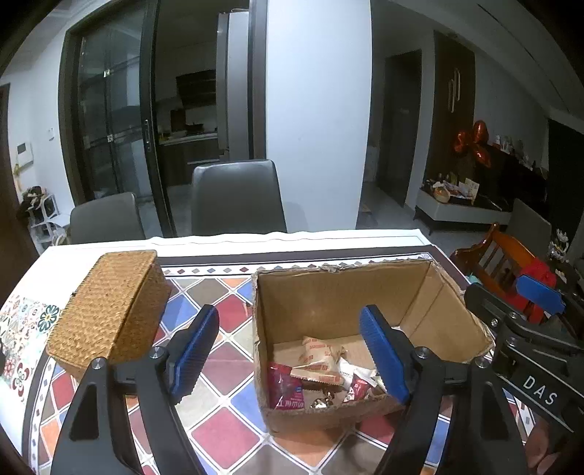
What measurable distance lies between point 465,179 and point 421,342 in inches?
105.23

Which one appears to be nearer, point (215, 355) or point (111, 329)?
point (111, 329)

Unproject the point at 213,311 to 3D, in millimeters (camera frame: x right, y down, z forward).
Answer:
(-39, 32, 107)

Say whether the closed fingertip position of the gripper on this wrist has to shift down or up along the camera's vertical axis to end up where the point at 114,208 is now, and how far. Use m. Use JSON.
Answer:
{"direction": "up", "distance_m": 0.176}

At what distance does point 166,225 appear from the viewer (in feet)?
4.834

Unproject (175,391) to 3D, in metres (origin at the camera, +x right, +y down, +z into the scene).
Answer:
(-0.040, 0.051, 0.060)

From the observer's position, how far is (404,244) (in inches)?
22.30

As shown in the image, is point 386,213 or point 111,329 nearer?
point 111,329

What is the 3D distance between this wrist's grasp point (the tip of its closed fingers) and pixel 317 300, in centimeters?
14.3

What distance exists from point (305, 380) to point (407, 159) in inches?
114.59

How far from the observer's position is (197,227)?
0.906 meters

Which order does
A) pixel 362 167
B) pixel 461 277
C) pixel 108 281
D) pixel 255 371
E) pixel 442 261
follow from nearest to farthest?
pixel 255 371
pixel 108 281
pixel 461 277
pixel 442 261
pixel 362 167

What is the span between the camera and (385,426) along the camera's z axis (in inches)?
8.02

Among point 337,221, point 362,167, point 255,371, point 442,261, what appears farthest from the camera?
point 337,221

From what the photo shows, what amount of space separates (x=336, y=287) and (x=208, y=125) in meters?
3.547

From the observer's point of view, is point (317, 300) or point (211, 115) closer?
point (317, 300)

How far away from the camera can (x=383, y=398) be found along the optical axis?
0.127m

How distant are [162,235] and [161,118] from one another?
8.529 ft

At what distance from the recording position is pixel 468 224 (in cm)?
209.3

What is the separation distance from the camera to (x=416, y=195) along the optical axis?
2286 millimetres

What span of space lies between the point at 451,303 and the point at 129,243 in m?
0.767

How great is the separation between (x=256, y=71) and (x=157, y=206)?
1.096 metres

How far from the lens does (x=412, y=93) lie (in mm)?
1959

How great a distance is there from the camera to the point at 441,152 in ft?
6.188

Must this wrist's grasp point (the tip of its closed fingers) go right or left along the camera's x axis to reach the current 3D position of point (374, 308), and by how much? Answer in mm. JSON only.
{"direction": "right", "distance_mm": 45}

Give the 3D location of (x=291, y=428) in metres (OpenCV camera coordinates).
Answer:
(0.003, 0.173, 0.165)

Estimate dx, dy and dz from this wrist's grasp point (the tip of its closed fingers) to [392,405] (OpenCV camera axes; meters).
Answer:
(0.101, 0.118, 0.032)
